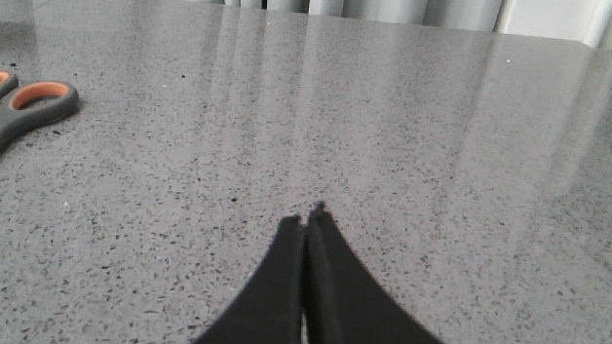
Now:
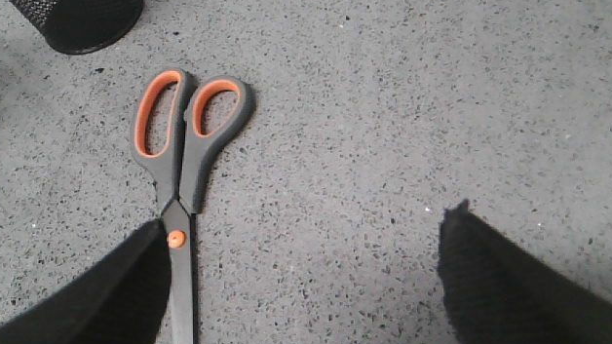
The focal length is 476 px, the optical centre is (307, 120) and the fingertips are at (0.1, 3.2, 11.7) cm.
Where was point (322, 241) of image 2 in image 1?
[123, 188]
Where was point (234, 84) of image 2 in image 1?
[64, 85]
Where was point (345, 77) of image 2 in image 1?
[174, 103]
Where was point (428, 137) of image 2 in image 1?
[240, 138]
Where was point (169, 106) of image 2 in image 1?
out of view
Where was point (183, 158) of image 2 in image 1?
out of view
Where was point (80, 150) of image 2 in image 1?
out of view
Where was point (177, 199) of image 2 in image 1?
out of view
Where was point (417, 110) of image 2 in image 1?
[233, 124]
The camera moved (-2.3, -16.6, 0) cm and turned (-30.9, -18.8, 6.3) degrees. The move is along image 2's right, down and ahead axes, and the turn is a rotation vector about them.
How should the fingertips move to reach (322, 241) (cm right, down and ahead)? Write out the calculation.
Same point in image 1: (123, 188)
Lens distortion: small
Without the rotation = (123, 188) rotated by (30.9, 18.8, -6.3) degrees = (279, -65)
Disparity in y = -65 - 241 = -306 px
Pixels from centre = -65 - 120 = -185 px
Depth = (focal length * move down - pixels from centre * move ahead) / disparity = (476 * (-16.6) - (-185) * 0) / (-306) = (-7901.6 - 0) / (-306) = -7901.6 / (-306) = 25.8 cm
Right of the camera = (x - centre x) * depth / focal length = (322 - 307) * 25.8 / 476 = 0.8 cm
Down from the camera = (y - centre y) * depth / focal length = (241 - 120) * 25.8 / 476 = 6.6 cm
From the fingertips = (right, down, depth) - fingertips = (0.8, 6.6, 25.8) - (0.1, 3.2, 11.7) = (0.7, 3.4, 14.1) cm
Is that point where the fingertips would close? no
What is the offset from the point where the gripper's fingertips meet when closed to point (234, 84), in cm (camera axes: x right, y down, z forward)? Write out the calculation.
Same point in image 1: (64, 85)
Lens distortion: small
Without the rotation = (64, 85) rotated by (30.9, 18.8, -6.3) degrees = (197, -170)
Disparity in y = -170 - 84 = -254 px
Pixels from centre = -170 - 120 = -290 px
Depth = (focal length * move down - pixels from centre * move ahead) / disparity = (476 * (-16.6) - (-290) * 0) / (-254) = (-7901.6 - 0) / (-254) = -7901.6 / (-254) = 31.1 cm
Right of the camera = (x - centre x) * depth / focal length = (234 - 307) * 31.1 / 476 = -4.8 cm
Down from the camera = (y - centre y) * depth / focal length = (84 - 120) * 31.1 / 476 = -2.4 cm
From the fingertips = (right, down, depth) - fingertips = (-4.8, -2.4, 31.1) - (0.1, 3.2, 11.7) = (-4.9, -5.6, 19.4) cm
Is that point where the fingertips would close? no
